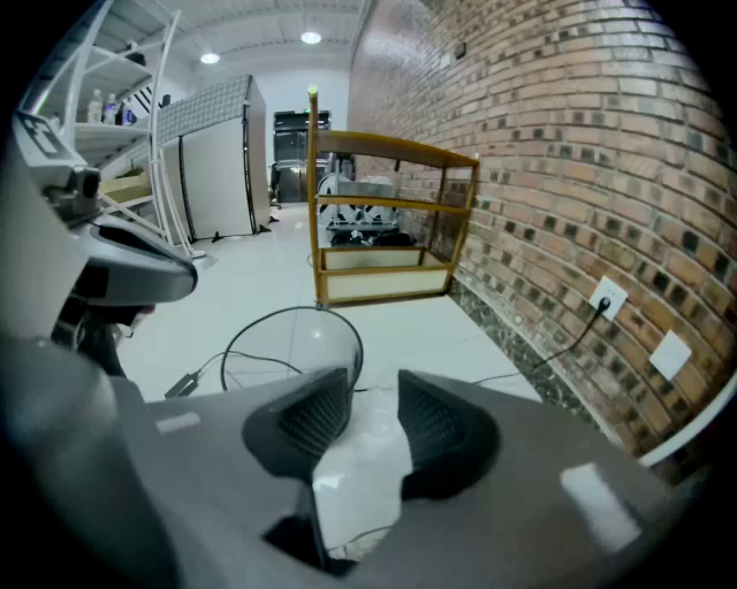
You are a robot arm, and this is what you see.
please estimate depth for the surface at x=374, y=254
96.4 centimeters
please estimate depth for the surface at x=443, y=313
77.4 centimeters
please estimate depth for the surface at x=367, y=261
97.8 centimeters
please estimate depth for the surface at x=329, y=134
41.6 centimeters
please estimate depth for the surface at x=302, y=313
35.2 centimeters
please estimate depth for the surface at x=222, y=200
142.2 centimeters
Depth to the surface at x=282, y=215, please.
276.2 centimeters
